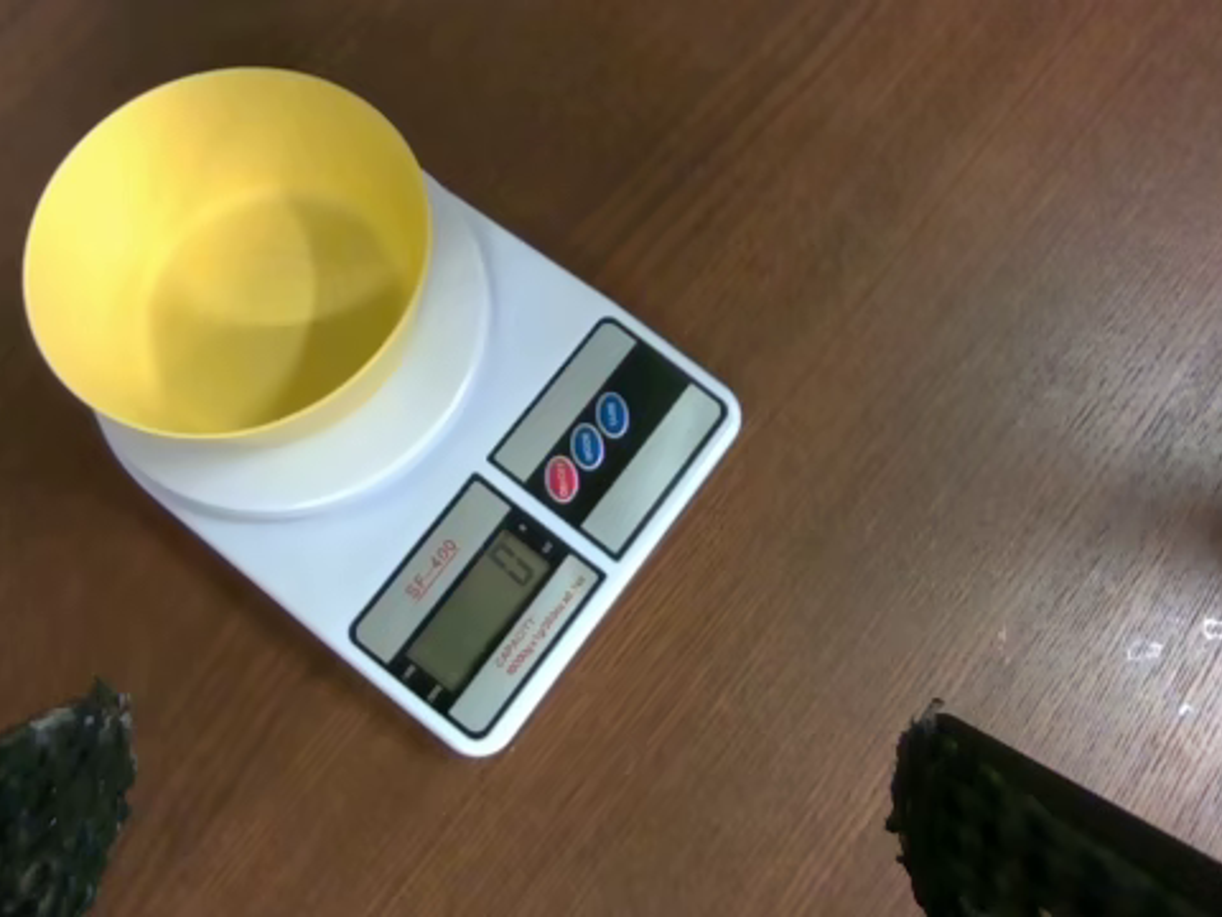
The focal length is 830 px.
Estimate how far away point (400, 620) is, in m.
0.27
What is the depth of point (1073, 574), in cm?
28.6
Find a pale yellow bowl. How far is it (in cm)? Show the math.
Pixel: (232, 230)
Edge pixels: (217, 436), (238, 70)
Span in the image = √((238 − 217)² + (436 − 70)²) = 367 px
True span ≈ 11.4 cm
Depth = focal length × true span ÷ span in the image = 830 × 11.4 ÷ 367 = 25.8 cm
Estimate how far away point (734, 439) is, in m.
0.30
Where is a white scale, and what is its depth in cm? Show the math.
Pixel: (449, 531)
Edge pixels: (284, 608), (554, 264)
Span in the image = √((554 − 284)² + (608 − 264)²) = 437 px
True span ≈ 15.2 cm
Depth = focal length × true span ÷ span in the image = 830 × 15.2 ÷ 437 = 28.9 cm
